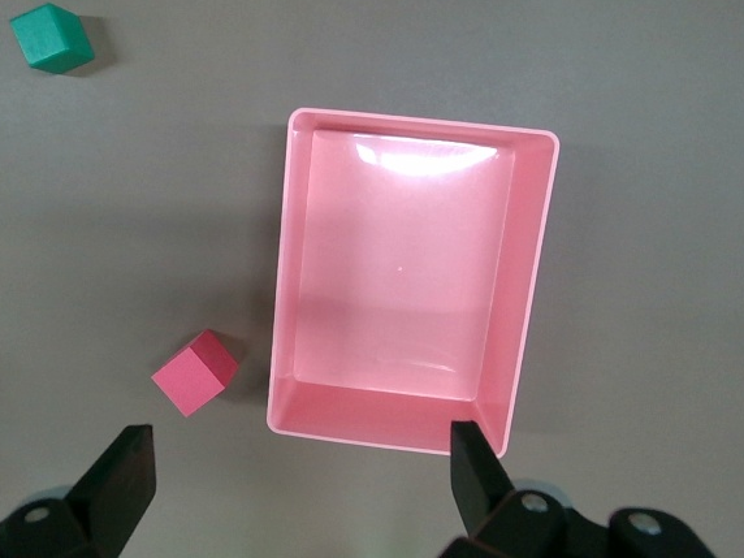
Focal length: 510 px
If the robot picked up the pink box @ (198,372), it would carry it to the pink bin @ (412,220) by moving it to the right in the frame.
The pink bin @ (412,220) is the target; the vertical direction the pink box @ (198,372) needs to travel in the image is up.
